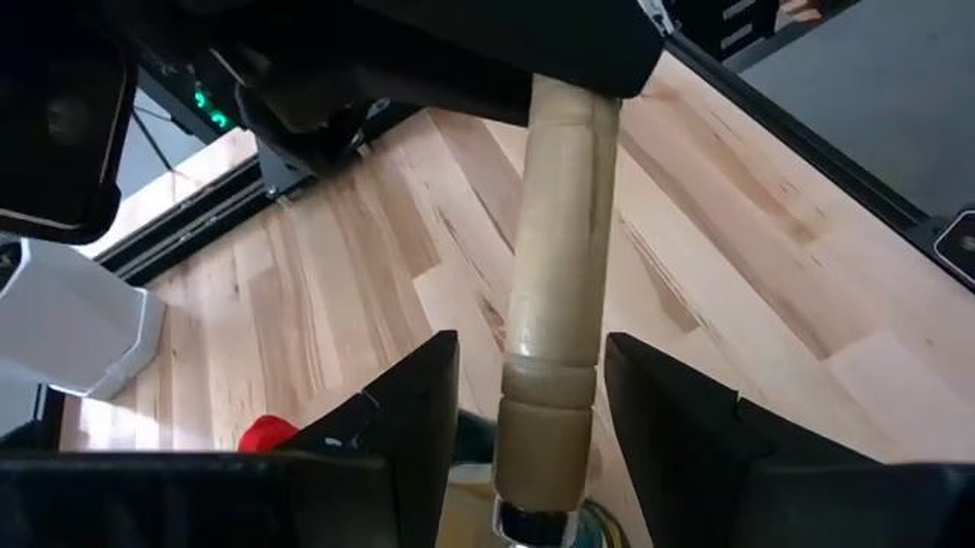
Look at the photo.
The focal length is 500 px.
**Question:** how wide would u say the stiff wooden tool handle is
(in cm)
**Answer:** About 1.6 cm.

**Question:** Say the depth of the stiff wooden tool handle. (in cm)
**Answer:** Approximately 8.5 cm.

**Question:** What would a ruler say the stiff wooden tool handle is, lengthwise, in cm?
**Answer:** Estimated 7.2 cm.

